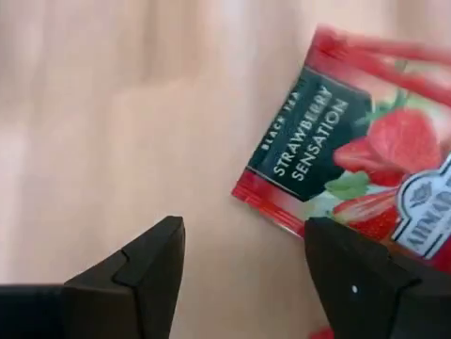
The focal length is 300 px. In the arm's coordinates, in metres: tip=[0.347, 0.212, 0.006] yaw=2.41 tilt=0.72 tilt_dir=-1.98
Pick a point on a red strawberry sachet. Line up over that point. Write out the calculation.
Red strawberry sachet: at (393, 179)
Where the gripper would land: (249, 226)
Error right in the picture ≈ 0.051 m
Error up in the picture ≈ 0.012 m
Picture right, in the arm's axes = (cos(yaw), sin(yaw)) = (cos(2.41), sin(2.41)) = (-0.744, 0.668)
Picture up, in the arm's axes = (-sin(yaw), cos(yaw)) = (-0.668, -0.744)
Move = error right × picture right + error up × picture up = 0.051 × (-0.744, 0.668) + 0.012 × (-0.668, -0.744) = (-0.046, 0.025) m
Target = tip + move = (0.347, 0.212) + (-0.046, 0.025) = (0.301, 0.237) m
Distance to move = √((-0.046)² + 0.025²) = 0.052 m
Already lined up (within 0.02 m)? 0.052 ≥ 0.02, so no
